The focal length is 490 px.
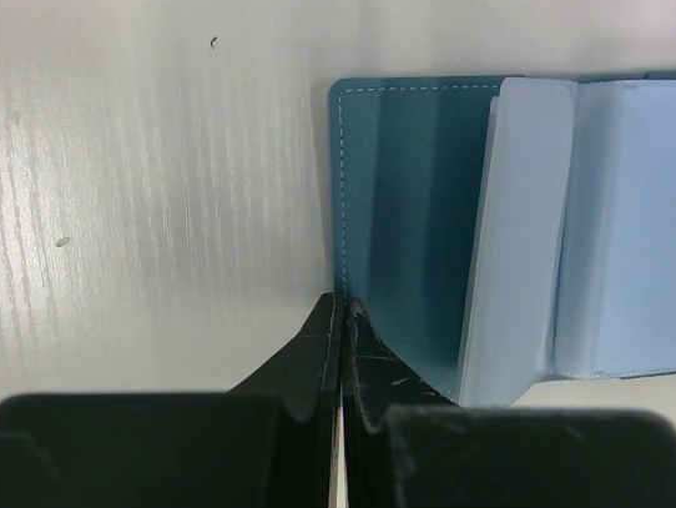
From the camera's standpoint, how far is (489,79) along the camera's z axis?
0.141m

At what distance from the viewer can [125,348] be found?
0.144 m

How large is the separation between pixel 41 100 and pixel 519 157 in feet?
0.422

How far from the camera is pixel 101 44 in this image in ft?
0.402

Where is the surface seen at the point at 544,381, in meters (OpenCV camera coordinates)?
(0.070, 0.043, 0.166)

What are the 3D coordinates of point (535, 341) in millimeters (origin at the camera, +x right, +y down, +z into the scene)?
(63, 28, 155)

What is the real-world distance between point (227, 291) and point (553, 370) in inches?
4.32

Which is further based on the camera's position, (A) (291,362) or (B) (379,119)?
(B) (379,119)

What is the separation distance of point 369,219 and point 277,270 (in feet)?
0.104

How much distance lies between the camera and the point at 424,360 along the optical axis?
6.20 inches

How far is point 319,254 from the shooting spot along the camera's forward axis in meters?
0.148

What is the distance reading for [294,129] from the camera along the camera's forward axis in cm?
13.7

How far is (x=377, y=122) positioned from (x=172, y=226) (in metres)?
0.065

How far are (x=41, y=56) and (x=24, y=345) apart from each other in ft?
0.261

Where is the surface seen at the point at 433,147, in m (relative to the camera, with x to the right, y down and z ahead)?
(0.028, -0.031, 0.142)

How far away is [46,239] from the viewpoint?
0.132 m

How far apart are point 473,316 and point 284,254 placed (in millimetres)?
58

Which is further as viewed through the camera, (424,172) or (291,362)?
(424,172)

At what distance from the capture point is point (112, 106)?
0.127 meters

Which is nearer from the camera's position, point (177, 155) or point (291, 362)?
point (291, 362)

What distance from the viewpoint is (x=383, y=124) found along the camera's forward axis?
138 mm
